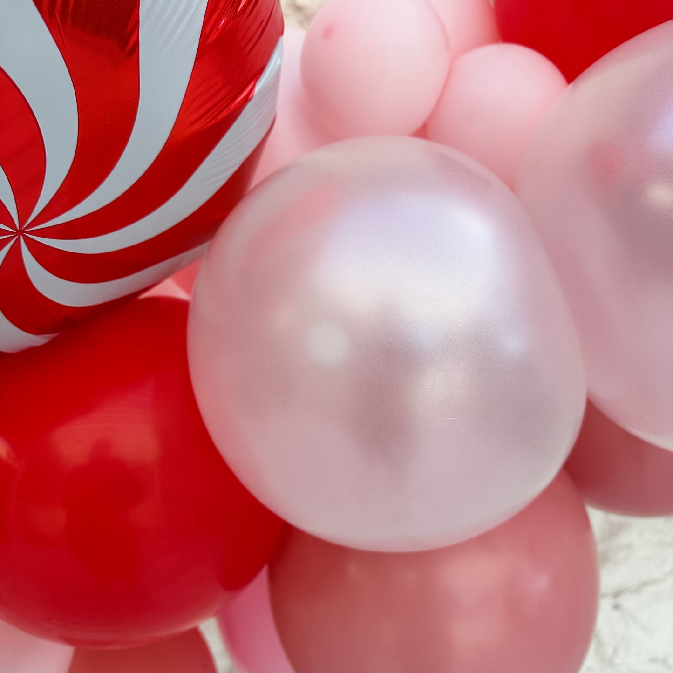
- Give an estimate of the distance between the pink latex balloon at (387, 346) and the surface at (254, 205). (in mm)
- About 145 mm, straight-line.
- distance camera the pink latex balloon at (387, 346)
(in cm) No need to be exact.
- Depth: 65 cm.
